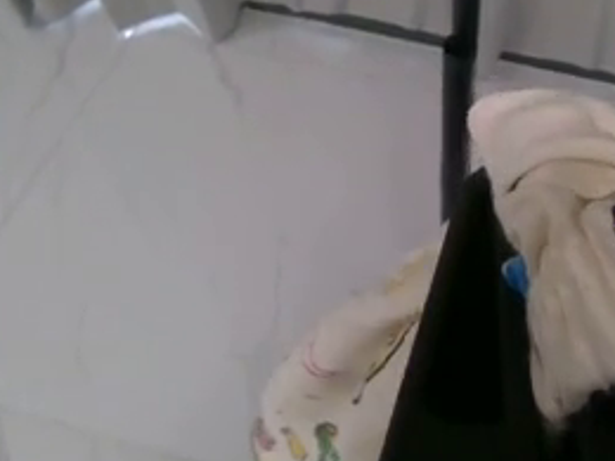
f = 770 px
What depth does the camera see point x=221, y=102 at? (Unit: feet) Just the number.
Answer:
5.1
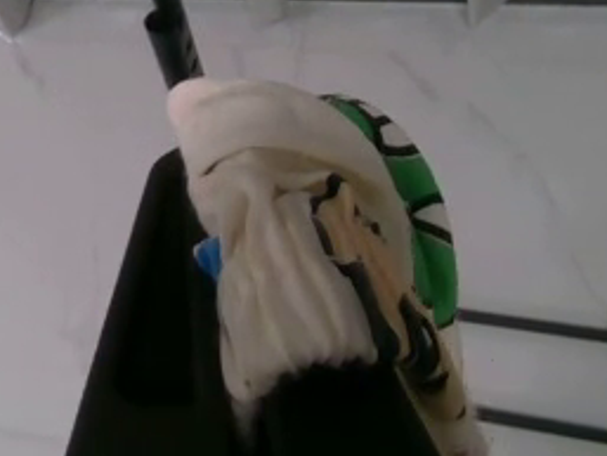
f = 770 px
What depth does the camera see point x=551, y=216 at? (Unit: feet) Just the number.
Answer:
4.3
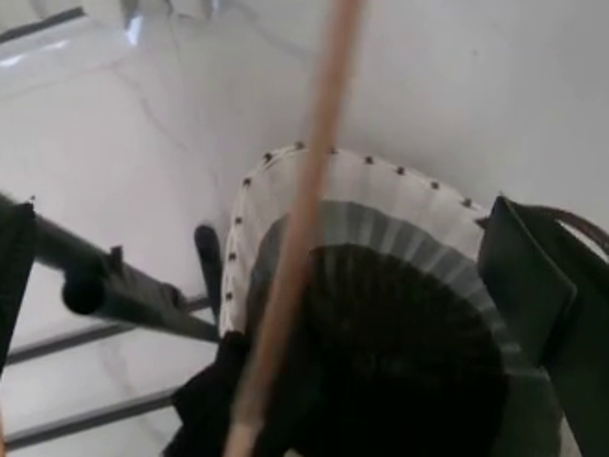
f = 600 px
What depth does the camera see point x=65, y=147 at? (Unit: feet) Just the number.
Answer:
3.6
